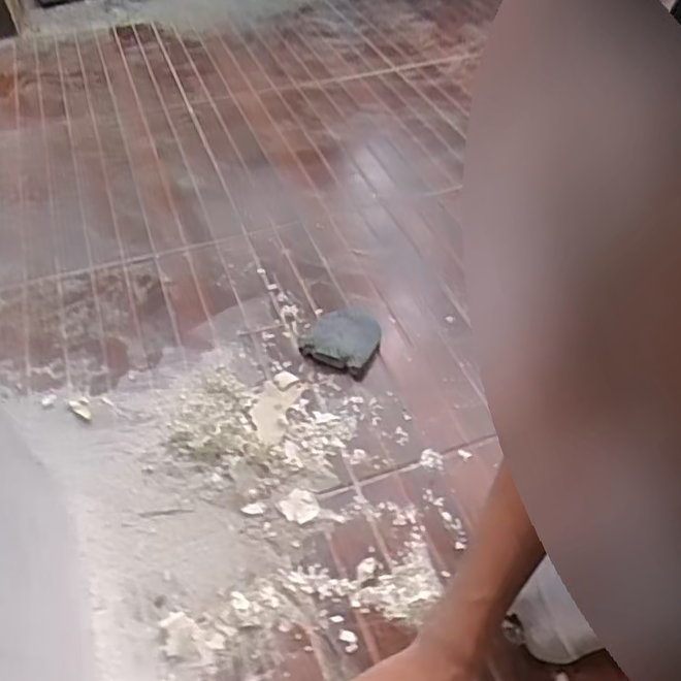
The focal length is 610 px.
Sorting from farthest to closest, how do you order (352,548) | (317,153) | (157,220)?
1. (317,153)
2. (157,220)
3. (352,548)

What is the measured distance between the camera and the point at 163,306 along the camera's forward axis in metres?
0.73

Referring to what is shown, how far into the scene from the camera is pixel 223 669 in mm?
453

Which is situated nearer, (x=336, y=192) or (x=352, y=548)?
(x=352, y=548)

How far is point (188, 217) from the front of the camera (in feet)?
2.81

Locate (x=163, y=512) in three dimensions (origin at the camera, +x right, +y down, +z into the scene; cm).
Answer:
(-15.7, 15.3, 54.0)

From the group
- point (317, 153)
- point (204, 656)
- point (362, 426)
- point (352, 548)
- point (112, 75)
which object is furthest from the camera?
point (112, 75)

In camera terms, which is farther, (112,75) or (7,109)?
(112,75)

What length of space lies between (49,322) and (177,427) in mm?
241

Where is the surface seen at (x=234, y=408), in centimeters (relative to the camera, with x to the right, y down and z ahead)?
(-10.7, 6.8, 61.5)

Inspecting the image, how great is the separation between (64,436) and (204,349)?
0.17m

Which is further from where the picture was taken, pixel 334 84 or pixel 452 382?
pixel 334 84

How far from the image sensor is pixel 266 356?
26.26 inches

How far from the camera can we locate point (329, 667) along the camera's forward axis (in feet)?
1.50

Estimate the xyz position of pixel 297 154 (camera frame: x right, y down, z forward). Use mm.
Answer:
(-72, -315, 1027)

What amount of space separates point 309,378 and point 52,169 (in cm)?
57.3

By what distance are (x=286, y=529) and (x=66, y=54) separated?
1.31 meters

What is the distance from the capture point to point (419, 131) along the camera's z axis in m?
1.04

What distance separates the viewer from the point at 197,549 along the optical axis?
0.52 meters

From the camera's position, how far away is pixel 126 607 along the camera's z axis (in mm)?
484

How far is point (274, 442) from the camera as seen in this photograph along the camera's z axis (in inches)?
23.03

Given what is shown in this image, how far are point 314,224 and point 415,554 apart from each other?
1.574ft

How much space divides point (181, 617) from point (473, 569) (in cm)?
23.0
